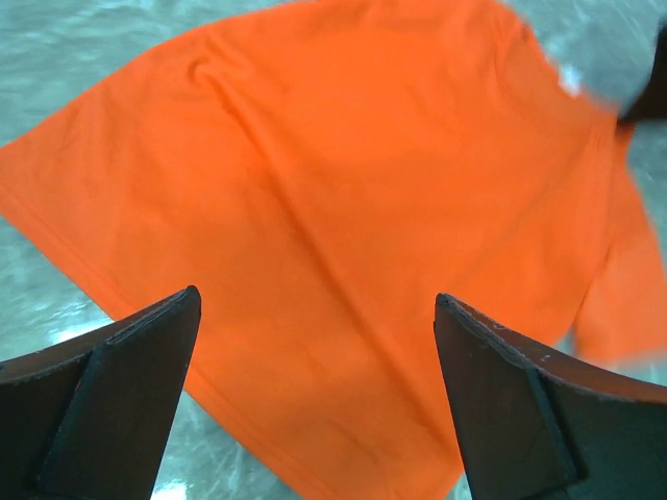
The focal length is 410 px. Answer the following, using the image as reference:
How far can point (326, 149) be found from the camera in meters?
0.369

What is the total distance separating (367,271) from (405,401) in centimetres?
11.1

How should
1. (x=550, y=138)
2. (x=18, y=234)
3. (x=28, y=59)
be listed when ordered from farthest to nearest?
1. (x=550, y=138)
2. (x=28, y=59)
3. (x=18, y=234)

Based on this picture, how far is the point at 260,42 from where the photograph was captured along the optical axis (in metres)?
0.380

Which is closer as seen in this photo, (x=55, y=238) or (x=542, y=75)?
(x=55, y=238)

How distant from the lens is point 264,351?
319 millimetres

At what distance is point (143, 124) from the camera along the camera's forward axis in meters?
0.340

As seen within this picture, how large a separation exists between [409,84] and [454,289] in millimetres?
209

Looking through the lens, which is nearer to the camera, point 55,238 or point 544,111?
point 55,238

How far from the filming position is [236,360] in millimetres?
313

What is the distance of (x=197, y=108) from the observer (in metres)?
0.356

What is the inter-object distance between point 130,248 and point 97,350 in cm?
25.1

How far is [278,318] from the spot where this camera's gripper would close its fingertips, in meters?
0.186

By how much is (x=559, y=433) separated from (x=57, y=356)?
0.319 ft

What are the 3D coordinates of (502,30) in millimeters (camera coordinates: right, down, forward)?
(194, -252, 457)

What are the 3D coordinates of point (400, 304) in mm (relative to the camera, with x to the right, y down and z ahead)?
(58, 44, 348)

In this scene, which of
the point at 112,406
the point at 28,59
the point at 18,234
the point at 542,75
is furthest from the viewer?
the point at 542,75

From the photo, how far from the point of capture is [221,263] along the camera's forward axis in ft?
1.085

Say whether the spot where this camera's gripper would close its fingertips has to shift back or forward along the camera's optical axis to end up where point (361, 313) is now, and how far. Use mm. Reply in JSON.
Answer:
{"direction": "forward", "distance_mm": 189}

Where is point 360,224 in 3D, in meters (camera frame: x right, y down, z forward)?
(0.025, -0.025, 0.360)

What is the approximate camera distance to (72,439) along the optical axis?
0.078 m

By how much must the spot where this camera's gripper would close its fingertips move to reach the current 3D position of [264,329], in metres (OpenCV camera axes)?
(-0.048, 0.043, 0.174)

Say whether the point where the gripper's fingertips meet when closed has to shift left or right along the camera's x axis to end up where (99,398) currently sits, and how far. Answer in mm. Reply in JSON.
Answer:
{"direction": "left", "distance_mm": 44}

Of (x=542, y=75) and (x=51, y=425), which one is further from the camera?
(x=542, y=75)

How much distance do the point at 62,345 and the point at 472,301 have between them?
13.04 inches

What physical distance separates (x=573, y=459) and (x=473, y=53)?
45.9 centimetres

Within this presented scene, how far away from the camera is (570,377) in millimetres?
74
